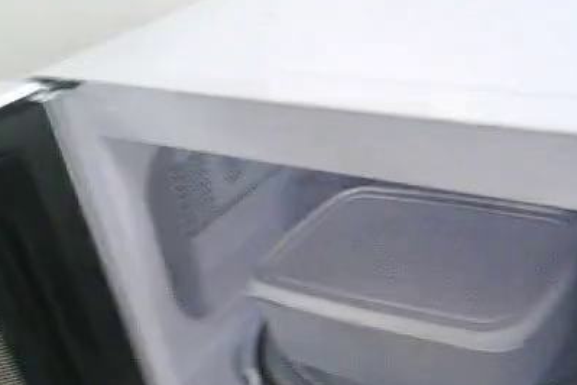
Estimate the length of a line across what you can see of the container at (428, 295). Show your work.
Real size ~ 19.3 cm
Edges: (257, 267), (571, 319)
Size in the image = sqrt((571 - 257)**2 + (319 - 267)**2) = 318 px
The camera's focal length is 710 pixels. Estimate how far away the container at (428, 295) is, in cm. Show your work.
Distance from the camera = focal length * real size / size in the image = 710 * 19.3 / 318 = 43.1 cm
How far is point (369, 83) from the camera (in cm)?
30.6
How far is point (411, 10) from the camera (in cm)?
39.9
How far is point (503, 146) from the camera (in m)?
0.260
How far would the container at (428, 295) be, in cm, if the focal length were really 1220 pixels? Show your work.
Distance from the camera = focal length * real size / size in the image = 1220 * 19.3 / 318 = 74.0 cm
